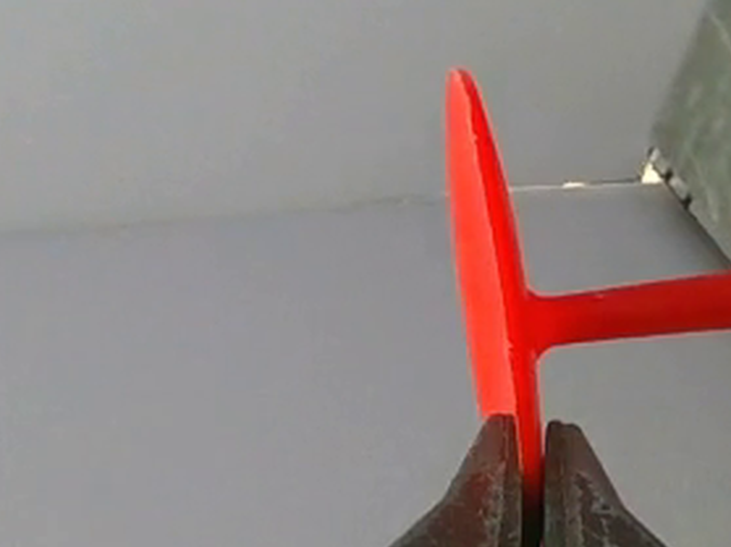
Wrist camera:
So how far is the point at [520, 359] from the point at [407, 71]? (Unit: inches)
about 21.1in
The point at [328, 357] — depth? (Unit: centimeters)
about 60.3cm
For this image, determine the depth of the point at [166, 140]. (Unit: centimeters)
about 62.9cm
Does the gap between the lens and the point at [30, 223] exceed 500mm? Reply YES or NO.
YES
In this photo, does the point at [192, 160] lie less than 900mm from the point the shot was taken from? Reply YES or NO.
YES
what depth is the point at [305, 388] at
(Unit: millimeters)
about 583mm
